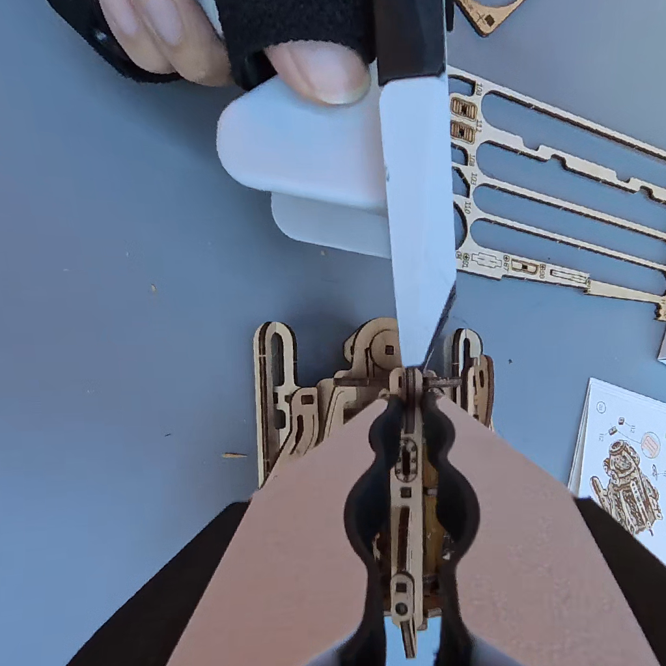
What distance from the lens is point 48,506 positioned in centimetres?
20.0

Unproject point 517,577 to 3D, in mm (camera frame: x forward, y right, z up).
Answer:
(70, 28, -37)

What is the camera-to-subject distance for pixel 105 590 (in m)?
0.198

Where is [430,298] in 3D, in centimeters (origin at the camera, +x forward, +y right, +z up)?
(13.7, 2.7, 0.7)

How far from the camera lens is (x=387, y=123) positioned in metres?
0.132

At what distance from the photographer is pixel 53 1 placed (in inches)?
7.66

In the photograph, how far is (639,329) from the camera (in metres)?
0.275

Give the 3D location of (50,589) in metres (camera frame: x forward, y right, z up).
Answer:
(0.194, -0.100, -0.096)

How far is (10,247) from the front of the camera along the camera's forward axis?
0.214 m

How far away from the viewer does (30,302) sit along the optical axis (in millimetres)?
212

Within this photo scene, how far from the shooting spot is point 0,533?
195mm

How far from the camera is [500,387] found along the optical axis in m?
0.250
